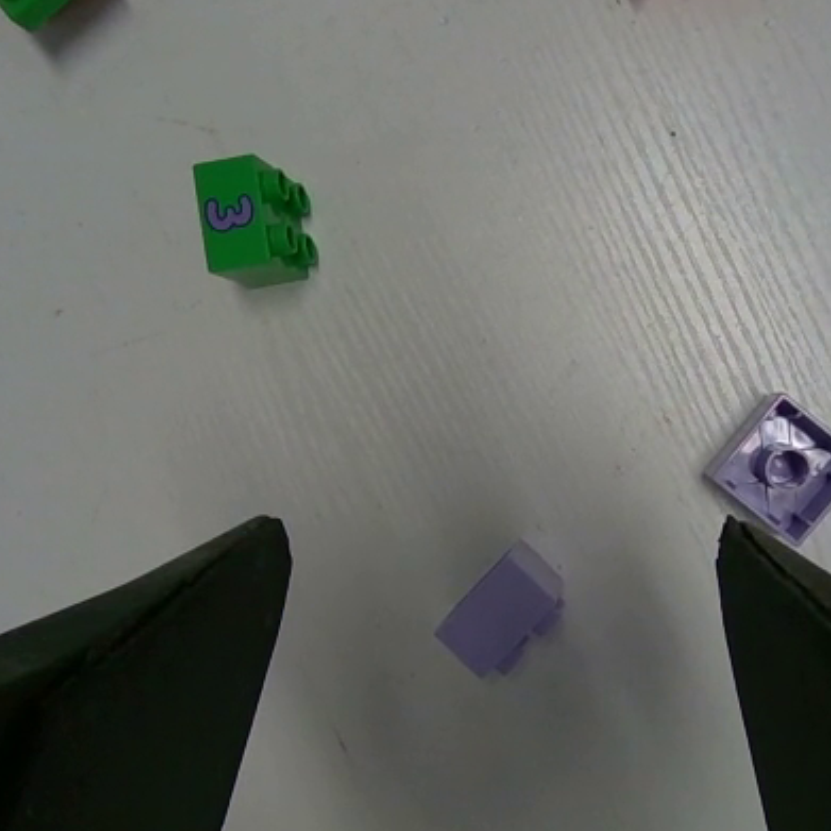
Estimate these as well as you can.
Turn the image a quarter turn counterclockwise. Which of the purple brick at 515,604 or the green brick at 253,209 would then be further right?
the purple brick
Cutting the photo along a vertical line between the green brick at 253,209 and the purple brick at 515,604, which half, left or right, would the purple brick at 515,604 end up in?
right
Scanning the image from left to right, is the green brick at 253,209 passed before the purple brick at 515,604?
yes
